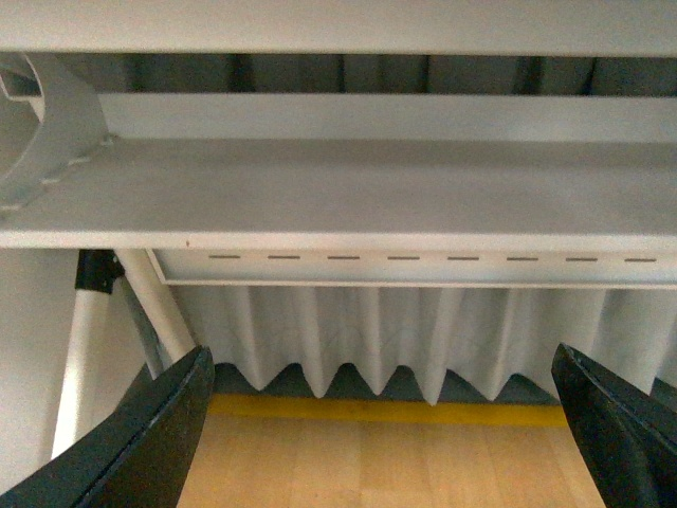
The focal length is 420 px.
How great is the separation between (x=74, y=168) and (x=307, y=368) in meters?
0.50

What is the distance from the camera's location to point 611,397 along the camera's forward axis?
7.9cm

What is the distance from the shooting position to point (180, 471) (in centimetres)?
8.5

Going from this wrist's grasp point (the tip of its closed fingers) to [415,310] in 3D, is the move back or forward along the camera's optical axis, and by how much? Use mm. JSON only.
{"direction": "forward", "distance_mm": 663}

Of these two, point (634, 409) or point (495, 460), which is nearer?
point (634, 409)

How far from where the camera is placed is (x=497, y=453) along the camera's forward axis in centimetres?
70.7

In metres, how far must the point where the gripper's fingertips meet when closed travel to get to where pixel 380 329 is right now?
0.64

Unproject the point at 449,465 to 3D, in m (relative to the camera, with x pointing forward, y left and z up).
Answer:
(0.697, -0.184, -0.340)

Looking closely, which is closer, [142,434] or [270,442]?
[142,434]

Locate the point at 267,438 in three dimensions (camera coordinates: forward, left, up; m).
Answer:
(0.736, 0.124, -0.312)

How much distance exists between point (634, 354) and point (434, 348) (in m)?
0.32

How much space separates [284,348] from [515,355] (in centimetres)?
42.9

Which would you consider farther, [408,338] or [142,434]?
[408,338]

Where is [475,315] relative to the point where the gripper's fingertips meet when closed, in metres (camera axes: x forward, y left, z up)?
(0.657, -0.238, -0.079)

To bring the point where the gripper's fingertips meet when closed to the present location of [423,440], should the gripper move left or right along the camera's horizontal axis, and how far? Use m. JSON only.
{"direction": "right", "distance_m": 0.139}

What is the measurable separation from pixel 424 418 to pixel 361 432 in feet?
0.39

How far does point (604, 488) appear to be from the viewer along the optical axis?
82 millimetres

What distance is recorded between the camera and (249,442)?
721 millimetres

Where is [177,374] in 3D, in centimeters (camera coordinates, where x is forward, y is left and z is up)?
(8.6, 3.3, -2.3)

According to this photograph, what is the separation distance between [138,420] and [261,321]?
2.249 feet

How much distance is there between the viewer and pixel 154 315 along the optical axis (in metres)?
0.59

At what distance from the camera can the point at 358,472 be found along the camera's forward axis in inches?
26.96

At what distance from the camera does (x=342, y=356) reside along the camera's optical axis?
0.81m

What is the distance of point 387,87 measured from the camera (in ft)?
1.77

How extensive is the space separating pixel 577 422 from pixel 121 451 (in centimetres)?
8.8
